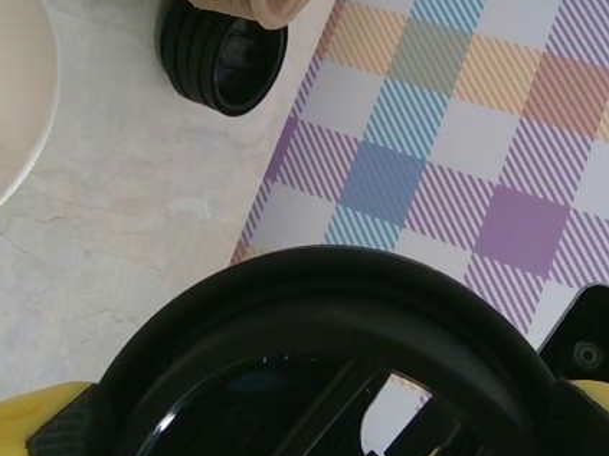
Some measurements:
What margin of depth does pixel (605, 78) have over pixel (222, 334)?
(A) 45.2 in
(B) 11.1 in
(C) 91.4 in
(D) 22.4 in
(D)
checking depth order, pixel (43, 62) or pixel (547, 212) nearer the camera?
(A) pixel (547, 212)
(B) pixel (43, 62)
(B)
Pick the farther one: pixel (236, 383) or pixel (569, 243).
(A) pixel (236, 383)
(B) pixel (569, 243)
(B)
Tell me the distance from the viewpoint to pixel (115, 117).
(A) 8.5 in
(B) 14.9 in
(B)
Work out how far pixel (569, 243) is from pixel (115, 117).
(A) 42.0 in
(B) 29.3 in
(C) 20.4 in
(C)
